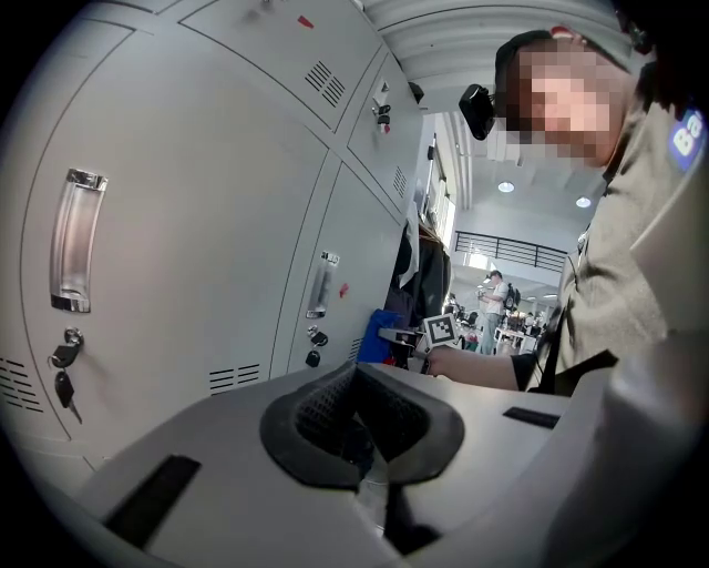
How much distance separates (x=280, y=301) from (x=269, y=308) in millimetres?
18

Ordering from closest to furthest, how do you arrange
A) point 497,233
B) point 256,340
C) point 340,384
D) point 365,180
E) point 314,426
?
point 314,426 < point 340,384 < point 256,340 < point 365,180 < point 497,233

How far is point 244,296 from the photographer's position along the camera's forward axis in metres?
0.17

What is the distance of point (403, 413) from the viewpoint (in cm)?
6.5

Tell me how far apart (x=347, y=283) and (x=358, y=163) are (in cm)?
22.1

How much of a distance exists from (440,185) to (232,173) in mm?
4763

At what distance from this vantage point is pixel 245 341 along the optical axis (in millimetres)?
175

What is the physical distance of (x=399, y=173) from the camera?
38.8 cm

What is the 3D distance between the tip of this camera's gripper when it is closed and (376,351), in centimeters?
33.7

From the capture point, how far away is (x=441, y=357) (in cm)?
33.2

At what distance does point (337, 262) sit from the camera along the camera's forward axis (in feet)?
0.92

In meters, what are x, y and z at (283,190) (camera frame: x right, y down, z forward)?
(-0.084, -0.109, 0.174)

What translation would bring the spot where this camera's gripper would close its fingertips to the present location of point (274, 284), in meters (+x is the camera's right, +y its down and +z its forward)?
(-0.108, -0.051, 0.085)

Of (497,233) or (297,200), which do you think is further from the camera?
(497,233)

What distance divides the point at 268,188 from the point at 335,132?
0.487 ft

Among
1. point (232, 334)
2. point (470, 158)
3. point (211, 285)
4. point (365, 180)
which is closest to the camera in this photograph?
point (211, 285)

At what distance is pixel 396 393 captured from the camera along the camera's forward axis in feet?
0.23

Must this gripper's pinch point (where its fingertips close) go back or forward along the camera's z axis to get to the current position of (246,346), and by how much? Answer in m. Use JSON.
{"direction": "forward", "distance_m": 0.067}

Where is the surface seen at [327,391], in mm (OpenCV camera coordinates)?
(-14, 55, 75)

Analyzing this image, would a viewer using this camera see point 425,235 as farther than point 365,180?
Yes

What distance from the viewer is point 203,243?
12.1 cm

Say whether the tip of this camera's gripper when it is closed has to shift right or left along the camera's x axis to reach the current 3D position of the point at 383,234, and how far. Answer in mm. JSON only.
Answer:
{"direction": "right", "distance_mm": 61}

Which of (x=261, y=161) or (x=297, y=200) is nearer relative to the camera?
(x=261, y=161)

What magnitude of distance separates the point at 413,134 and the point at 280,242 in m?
0.55

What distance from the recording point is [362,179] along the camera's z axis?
0.28 meters

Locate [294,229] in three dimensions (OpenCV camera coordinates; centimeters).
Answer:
(-7.7, -6.8, 20.0)

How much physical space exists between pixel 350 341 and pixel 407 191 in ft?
1.45
